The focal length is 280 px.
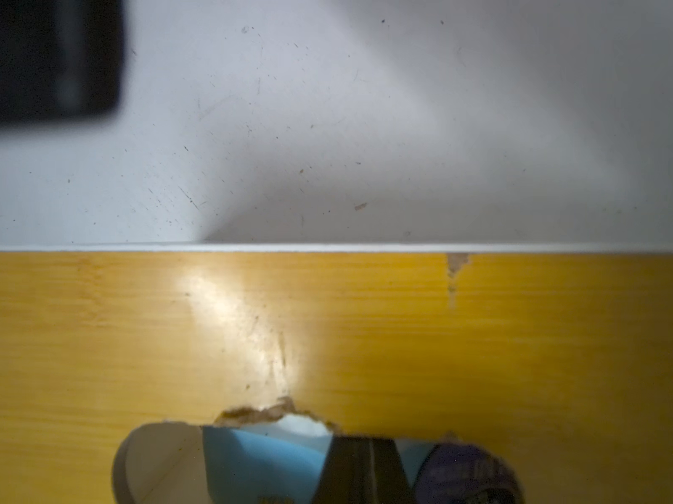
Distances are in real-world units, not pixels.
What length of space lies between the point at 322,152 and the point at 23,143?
0.621ft

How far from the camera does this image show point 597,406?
0.060m

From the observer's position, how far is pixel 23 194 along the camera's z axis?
0.643 ft

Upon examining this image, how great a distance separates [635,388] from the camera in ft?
0.190

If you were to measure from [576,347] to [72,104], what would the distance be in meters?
0.267

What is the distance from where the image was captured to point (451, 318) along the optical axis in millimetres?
65

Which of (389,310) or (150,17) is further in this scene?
(150,17)

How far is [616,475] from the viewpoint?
6.1cm

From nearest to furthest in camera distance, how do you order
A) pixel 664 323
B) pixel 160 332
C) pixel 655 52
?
1. pixel 664 323
2. pixel 160 332
3. pixel 655 52

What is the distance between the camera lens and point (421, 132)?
14.8 centimetres

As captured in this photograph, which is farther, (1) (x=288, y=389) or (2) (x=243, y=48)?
(2) (x=243, y=48)

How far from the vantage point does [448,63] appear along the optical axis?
14.3 centimetres

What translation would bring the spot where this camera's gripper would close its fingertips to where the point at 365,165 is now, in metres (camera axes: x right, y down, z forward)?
(0.008, -0.094, 0.059)

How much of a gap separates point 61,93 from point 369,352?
237mm

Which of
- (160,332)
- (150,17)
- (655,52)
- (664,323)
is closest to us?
(664,323)

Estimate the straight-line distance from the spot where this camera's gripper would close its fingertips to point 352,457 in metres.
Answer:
0.028

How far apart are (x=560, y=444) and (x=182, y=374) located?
0.317ft

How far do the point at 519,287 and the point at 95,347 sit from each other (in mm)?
114

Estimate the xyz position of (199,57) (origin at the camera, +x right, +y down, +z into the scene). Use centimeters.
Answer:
(-7.7, -10.4, 16.8)

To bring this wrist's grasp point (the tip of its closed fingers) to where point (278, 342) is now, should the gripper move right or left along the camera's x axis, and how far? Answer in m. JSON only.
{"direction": "left", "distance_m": 0.023}

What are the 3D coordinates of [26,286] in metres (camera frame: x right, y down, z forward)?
(-0.089, 0.009, 0.090)

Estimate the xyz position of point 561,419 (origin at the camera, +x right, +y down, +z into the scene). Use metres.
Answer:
(0.053, 0.036, 0.062)

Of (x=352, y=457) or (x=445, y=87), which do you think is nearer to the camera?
(x=352, y=457)

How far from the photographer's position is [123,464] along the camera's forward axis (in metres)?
0.092

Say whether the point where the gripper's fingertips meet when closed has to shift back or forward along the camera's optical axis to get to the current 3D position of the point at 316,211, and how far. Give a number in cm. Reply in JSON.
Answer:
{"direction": "forward", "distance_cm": 6.6}

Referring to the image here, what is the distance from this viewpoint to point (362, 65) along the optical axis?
151mm

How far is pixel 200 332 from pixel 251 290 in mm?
19
